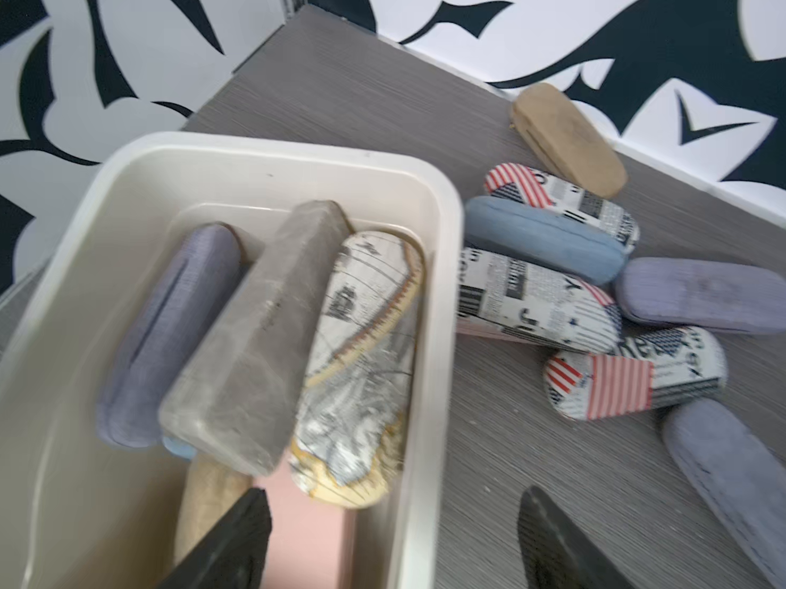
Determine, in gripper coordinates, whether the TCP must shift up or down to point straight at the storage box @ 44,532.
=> down
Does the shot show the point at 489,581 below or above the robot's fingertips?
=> below
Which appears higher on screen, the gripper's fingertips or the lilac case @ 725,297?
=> the lilac case @ 725,297
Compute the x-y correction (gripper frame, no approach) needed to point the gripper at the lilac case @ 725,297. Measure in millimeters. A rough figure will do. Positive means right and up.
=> 300, -58
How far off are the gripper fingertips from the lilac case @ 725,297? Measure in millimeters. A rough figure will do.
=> 386
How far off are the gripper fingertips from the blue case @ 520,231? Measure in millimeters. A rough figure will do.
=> 288
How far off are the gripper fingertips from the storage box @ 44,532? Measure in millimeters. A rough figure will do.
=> 224
